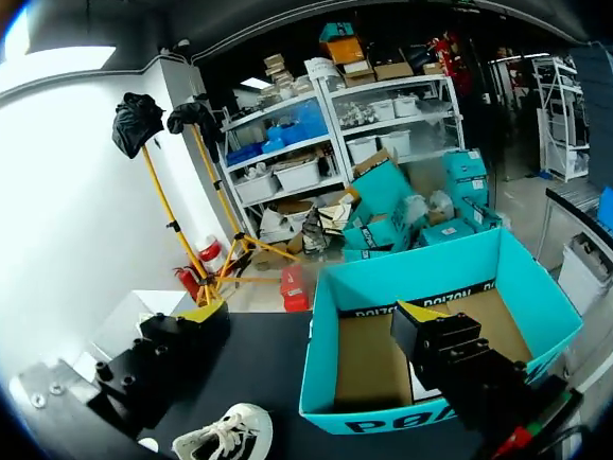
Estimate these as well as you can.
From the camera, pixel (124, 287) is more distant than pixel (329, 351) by 0.90 m.
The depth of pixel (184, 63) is 1.75 m.
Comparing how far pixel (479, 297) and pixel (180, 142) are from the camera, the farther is pixel (180, 142).
